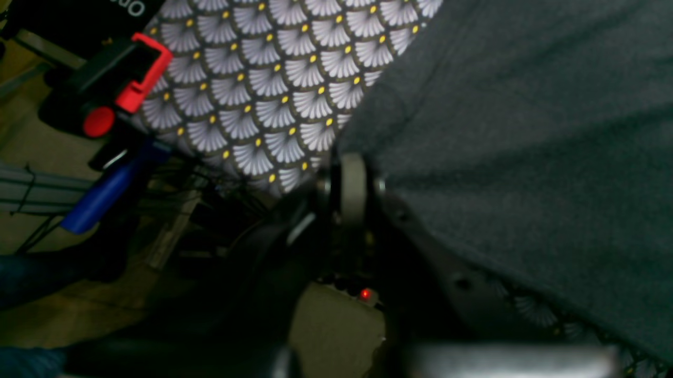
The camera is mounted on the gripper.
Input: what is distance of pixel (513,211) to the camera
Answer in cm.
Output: 20.1 centimeters
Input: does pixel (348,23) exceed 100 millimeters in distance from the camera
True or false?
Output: true
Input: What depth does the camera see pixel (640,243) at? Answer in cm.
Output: 20.5 centimeters
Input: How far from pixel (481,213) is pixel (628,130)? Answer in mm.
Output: 138 millimeters
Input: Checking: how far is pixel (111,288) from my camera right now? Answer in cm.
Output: 93.3 centimeters
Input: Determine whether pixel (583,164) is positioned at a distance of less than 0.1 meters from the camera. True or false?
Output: false
